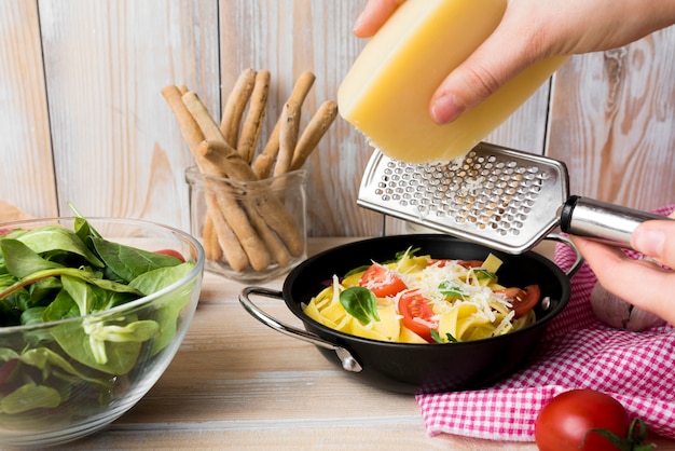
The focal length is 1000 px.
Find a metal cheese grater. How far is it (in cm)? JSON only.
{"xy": [493, 199], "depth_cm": 60.5}
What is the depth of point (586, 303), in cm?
70.0
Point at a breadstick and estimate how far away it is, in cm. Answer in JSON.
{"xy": [234, 214], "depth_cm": 74.2}
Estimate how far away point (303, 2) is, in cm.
80.3
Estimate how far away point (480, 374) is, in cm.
57.9
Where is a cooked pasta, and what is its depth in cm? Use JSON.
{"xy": [424, 301], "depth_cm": 61.8}
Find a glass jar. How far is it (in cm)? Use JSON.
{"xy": [249, 223], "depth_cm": 75.0}
